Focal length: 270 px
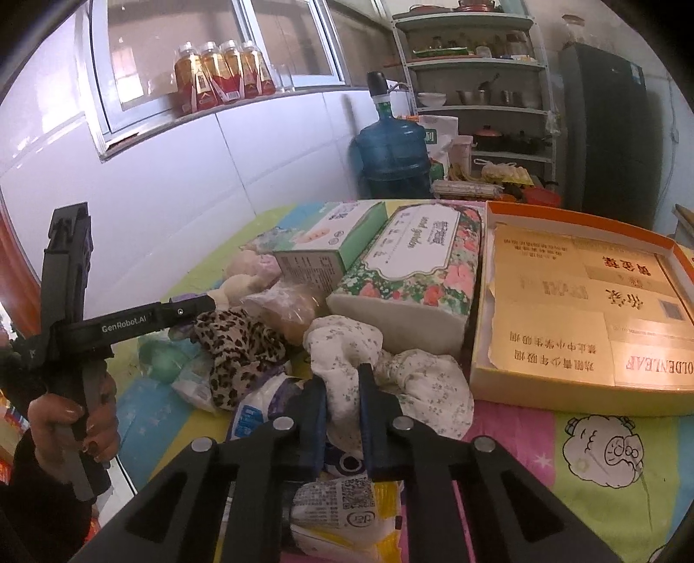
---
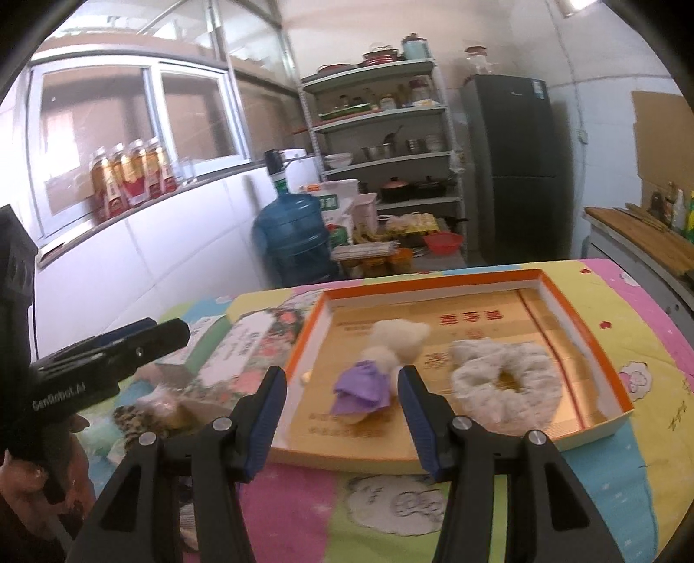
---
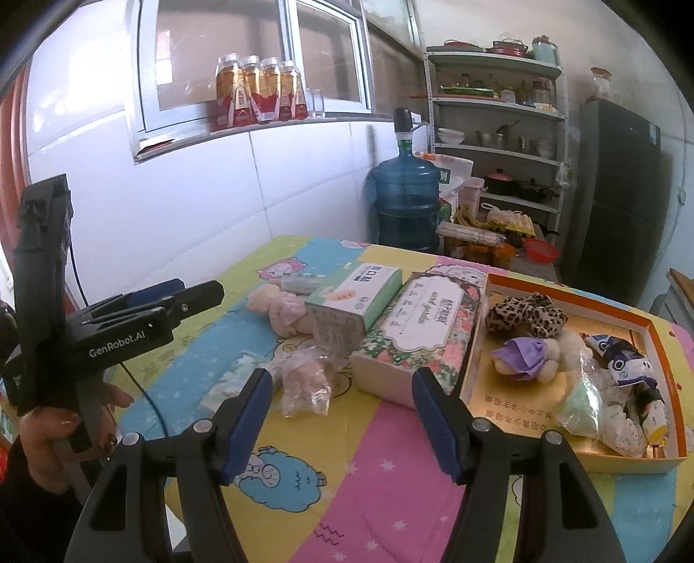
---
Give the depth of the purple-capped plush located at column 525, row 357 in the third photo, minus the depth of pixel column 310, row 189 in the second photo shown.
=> -1044 mm.
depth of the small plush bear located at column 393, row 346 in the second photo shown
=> 216 mm.
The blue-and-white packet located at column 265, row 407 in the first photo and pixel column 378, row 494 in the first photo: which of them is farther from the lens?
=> The blue-and-white packet located at column 265, row 407 in the first photo.
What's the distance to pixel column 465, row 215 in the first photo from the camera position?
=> 193 mm.
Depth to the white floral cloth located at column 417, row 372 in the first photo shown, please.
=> 132 mm.
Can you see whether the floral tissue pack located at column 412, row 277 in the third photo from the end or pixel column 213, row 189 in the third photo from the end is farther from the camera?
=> Pixel column 213, row 189 in the third photo from the end.
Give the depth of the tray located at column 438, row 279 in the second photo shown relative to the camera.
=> 311 mm.
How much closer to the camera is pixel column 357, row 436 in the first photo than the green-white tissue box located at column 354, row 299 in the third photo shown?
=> 138 mm.
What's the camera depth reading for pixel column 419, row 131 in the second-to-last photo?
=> 1723 mm.
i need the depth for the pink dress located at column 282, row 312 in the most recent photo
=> 305 mm.
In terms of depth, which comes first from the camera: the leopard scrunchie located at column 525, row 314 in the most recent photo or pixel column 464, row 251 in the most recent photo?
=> The leopard scrunchie located at column 525, row 314 in the most recent photo.
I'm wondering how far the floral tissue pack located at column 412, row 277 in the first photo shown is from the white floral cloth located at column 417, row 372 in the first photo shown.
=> 53 mm.
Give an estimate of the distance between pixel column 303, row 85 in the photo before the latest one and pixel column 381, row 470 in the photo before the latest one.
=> 2101 mm.
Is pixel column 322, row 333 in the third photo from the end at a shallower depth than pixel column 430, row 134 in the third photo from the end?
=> Yes.
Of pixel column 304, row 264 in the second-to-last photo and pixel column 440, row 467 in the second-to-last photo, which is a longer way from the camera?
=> Pixel column 304, row 264 in the second-to-last photo.
